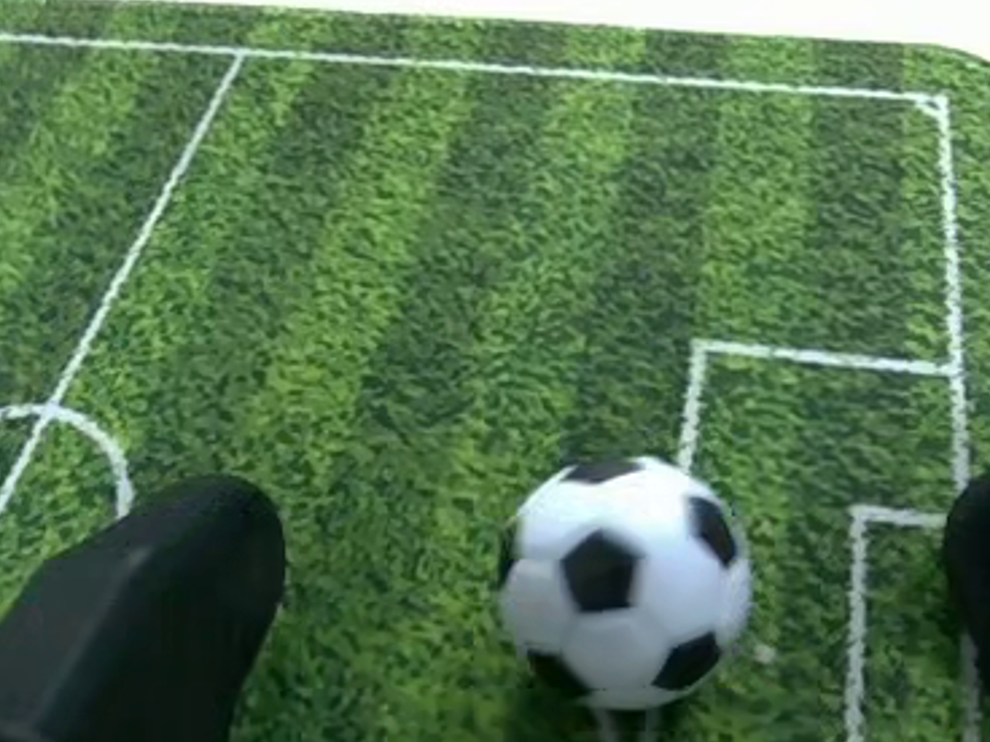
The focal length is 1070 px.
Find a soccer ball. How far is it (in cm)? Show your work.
Position in the image: (622, 555)
Edge pixels: (501, 583), (749, 583)
Span in pixels = 749 - 501 = 248 px
Physical span ≈ 2.1 cm
Depth = focal length × physical span / span in pixels = 1070 × 2.1 / 248 = 9.1 cm
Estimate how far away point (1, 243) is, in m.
0.145
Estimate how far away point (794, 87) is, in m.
0.160
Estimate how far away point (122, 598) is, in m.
0.073
